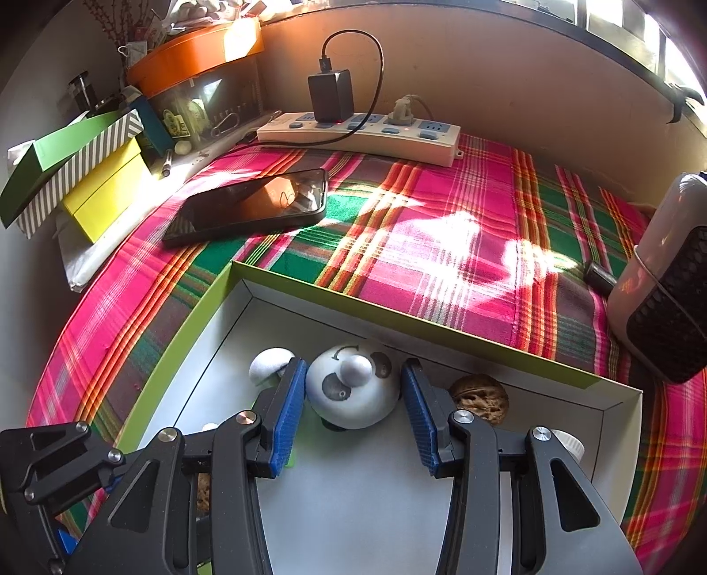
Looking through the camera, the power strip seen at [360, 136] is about 25.7 centimetres away.
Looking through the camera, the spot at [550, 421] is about 10.4 centimetres away.
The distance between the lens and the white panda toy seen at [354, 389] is 10.6 centimetres.
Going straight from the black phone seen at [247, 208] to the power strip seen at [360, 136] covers 14.5 centimetres.
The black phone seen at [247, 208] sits 21.2 centimetres from the camera.
